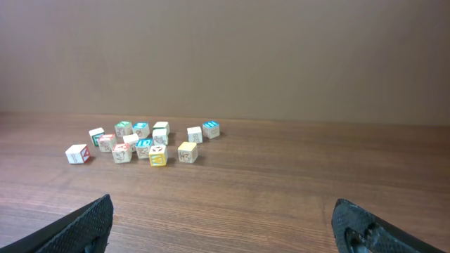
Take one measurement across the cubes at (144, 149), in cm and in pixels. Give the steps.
Actual span ≈ 4.1 cm
Endpoints: (144, 138), (144, 158)
Span in pixels = 158 - 138 = 20 px
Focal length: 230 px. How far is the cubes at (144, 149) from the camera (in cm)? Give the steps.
Distance from the camera = focal length × actual span / span in pixels = 230 × 4.1 / 20 = 47.1 cm
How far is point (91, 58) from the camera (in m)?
0.653
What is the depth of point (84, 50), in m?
0.646
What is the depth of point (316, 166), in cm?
42.3
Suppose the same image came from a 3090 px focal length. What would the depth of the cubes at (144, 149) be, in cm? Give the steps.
Distance from the camera = focal length × actual span / span in pixels = 3090 × 4.1 / 20 = 633.4 cm
